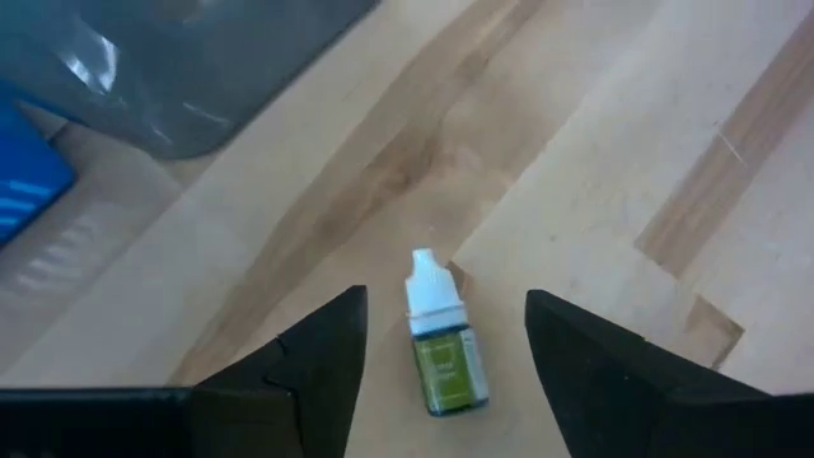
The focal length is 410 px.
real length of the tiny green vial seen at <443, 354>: 0.049 m
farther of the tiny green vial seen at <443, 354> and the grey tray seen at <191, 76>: the grey tray
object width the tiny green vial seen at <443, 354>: 0.017 m
